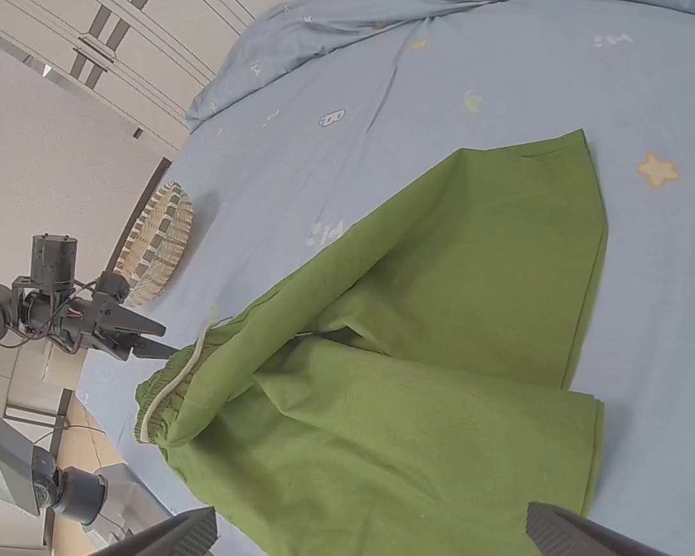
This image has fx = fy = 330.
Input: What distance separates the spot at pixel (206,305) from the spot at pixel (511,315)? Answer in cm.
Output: 42 cm
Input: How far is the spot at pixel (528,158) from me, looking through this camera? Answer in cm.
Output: 26 cm
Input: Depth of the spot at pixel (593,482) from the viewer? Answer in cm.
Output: 11 cm
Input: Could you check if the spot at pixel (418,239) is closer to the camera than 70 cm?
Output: yes
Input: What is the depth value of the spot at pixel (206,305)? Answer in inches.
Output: 19 in
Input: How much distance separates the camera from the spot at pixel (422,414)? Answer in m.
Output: 0.18 m
